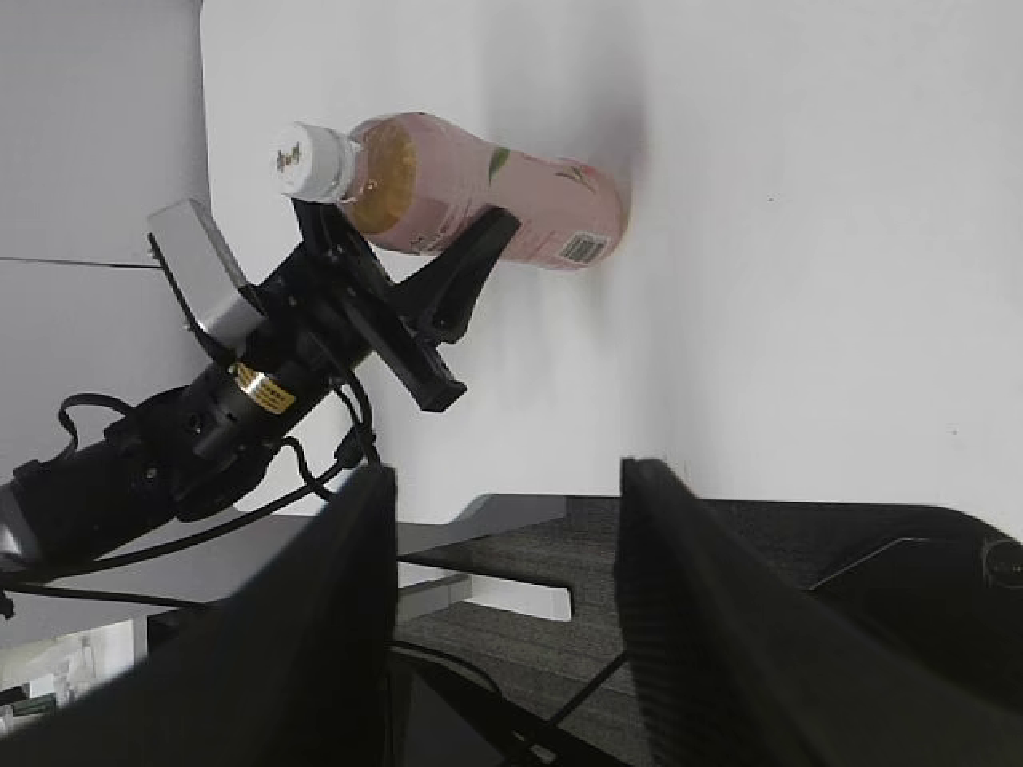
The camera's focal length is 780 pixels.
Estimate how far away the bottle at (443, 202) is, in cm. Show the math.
Physical size ≈ 6.1 cm
Endpoints: (427, 254), (466, 131)
Size in pixels = √((466 - 427)² + (254 - 131)²) = 129 px
Depth = focal length × physical size / size in pixels = 780 × 6.1 / 129 = 36.9 cm
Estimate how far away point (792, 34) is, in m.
0.39
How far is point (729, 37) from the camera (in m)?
0.42
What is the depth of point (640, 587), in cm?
10.3
